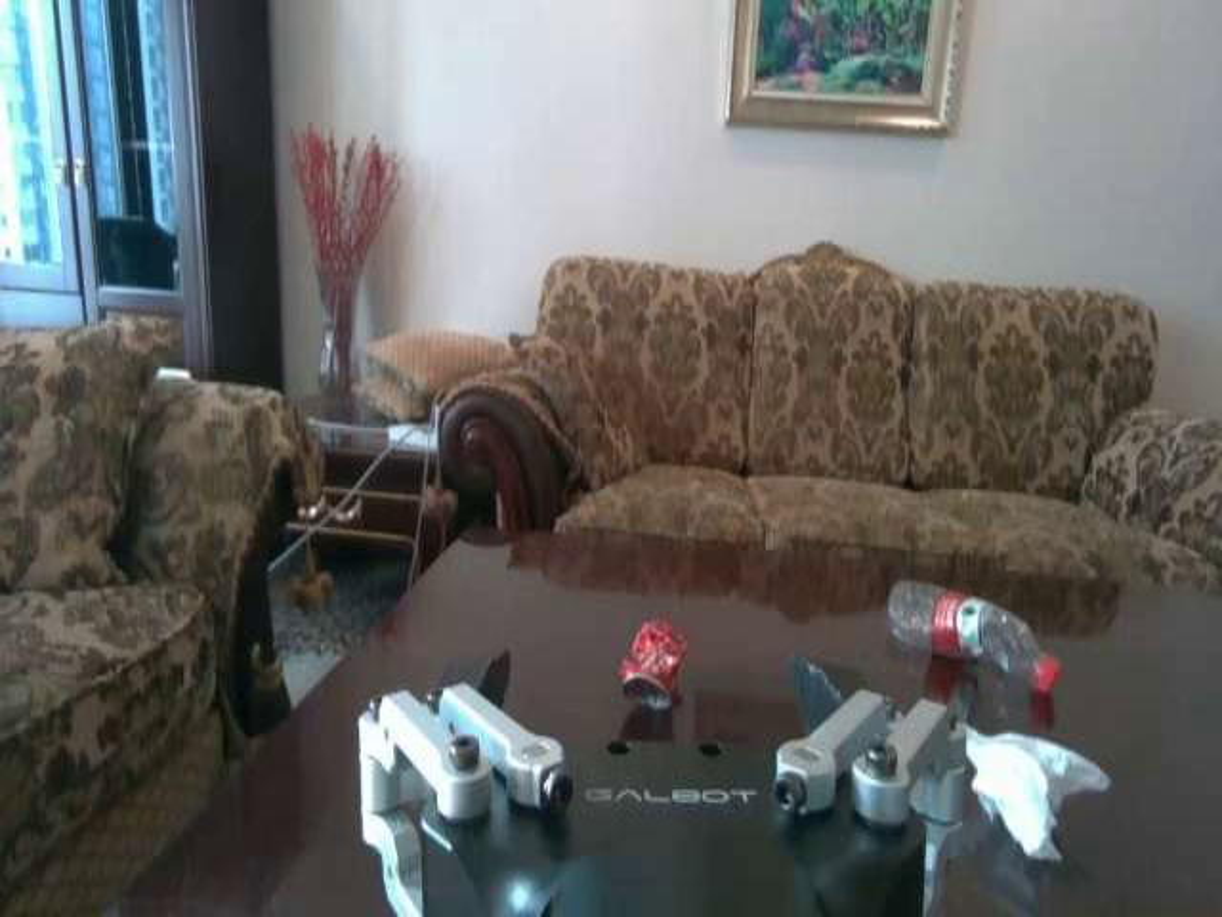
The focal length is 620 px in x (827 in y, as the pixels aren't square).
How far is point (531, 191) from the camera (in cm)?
246.6
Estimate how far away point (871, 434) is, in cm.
207.9
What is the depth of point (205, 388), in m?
1.176
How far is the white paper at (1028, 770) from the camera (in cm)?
50.5
